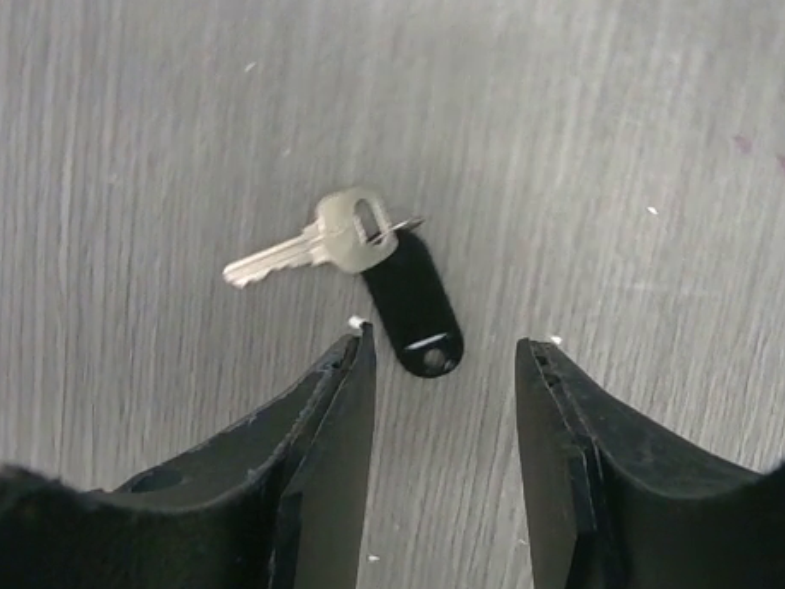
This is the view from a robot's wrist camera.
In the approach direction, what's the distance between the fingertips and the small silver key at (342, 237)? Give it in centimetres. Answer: 5.5 centimetres
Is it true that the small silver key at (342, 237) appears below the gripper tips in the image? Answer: No
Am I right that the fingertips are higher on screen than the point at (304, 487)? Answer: Yes
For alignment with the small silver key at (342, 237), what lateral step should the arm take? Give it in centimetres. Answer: Left 3.2 centimetres
